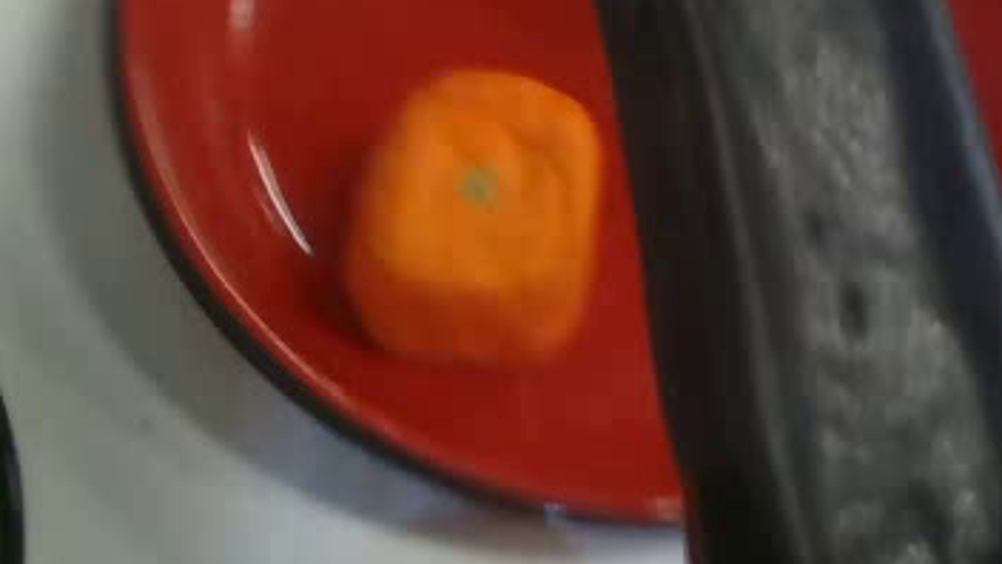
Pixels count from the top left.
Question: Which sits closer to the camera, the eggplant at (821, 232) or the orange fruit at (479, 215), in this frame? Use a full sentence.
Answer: From the camera's viewpoint, the closer of the eggplant at (821, 232) and the orange fruit at (479, 215) is the eggplant.

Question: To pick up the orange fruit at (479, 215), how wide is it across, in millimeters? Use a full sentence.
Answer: The physical width of the orange fruit at (479, 215) comes out to 53 millimeters.

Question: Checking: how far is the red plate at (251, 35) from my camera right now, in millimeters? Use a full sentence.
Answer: In this image, the depth of the red plate at (251, 35) is roughly 409 millimeters.

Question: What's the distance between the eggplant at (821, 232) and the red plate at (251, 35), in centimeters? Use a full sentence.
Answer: The 3D distance between the eggplant at (821, 232) and the red plate at (251, 35) comes to 27.0 centimeters.

